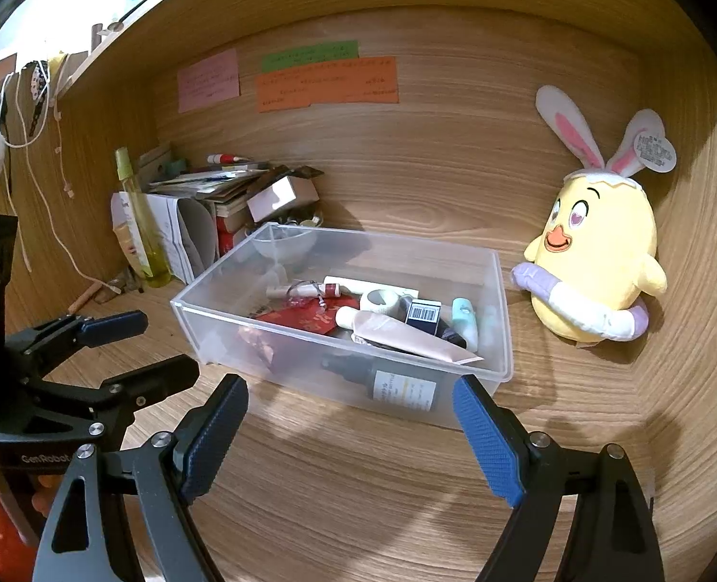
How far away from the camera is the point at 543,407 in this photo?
0.201 m

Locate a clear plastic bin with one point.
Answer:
(195, 313)

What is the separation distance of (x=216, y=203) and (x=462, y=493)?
0.409 metres

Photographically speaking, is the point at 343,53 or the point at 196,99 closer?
the point at 343,53

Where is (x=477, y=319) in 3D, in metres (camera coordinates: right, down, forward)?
(0.122, 0.028, 0.284)

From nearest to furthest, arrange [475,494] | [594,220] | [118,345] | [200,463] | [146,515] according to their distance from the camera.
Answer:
[146,515] → [200,463] → [475,494] → [594,220] → [118,345]

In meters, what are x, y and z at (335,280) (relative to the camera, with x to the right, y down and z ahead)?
(-0.026, -0.013, 0.335)

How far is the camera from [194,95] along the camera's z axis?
367 millimetres

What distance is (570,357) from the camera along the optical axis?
0.241 metres

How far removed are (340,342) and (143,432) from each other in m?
0.198

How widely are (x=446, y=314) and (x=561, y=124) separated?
25.8 centimetres

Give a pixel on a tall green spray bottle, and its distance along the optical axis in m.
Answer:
(138,219), 0.318 m

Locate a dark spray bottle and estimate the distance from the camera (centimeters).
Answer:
(387, 383), 18.6 centimeters

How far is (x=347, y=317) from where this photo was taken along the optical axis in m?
0.274

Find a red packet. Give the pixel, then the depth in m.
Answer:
(316, 319), 0.292 m

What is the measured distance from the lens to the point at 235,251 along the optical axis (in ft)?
0.917

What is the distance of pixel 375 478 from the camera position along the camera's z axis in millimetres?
169

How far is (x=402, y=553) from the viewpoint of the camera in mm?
124

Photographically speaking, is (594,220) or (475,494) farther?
(594,220)

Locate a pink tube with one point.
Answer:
(401,338)

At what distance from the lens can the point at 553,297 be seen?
20.9 centimetres

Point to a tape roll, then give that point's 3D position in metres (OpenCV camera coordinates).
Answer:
[380,299], at (0.023, 0.009, 0.301)

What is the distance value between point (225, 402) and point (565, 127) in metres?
0.375
